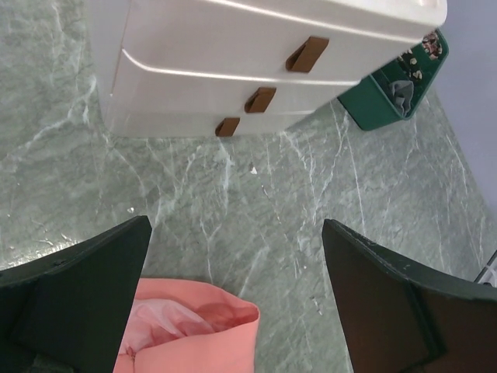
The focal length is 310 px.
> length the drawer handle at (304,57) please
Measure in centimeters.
4.0 centimeters or so.
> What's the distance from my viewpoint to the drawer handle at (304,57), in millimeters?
The drawer handle at (304,57) sits about 248 millimeters away.
